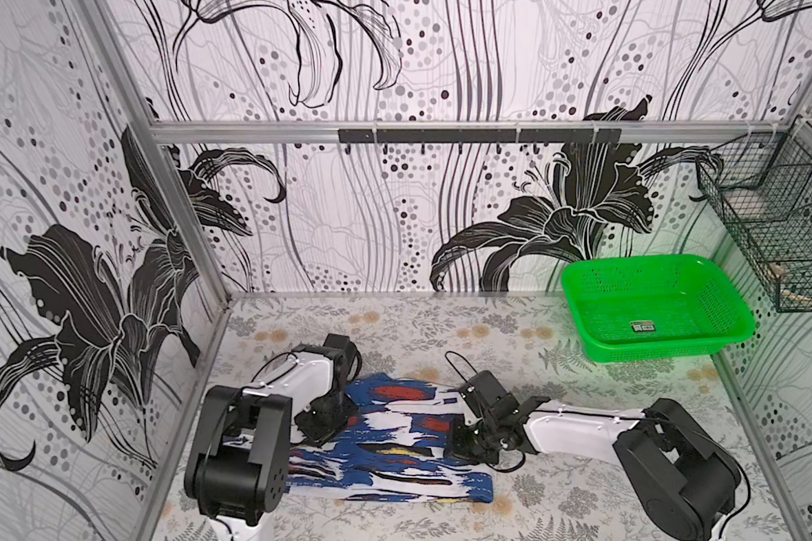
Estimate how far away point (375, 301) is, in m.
1.233
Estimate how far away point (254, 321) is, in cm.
119.3
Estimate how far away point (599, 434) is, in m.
0.587
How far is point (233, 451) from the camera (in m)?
0.555
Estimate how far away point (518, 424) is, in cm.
70.6
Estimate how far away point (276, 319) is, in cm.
119.9
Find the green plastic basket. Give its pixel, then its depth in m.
(619, 313), 1.185 m
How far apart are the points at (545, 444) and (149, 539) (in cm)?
70.6
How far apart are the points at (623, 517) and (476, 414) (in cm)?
33.7
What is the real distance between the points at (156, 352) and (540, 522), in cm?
81.0
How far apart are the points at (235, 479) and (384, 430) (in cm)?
46.0
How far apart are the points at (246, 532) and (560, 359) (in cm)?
75.7
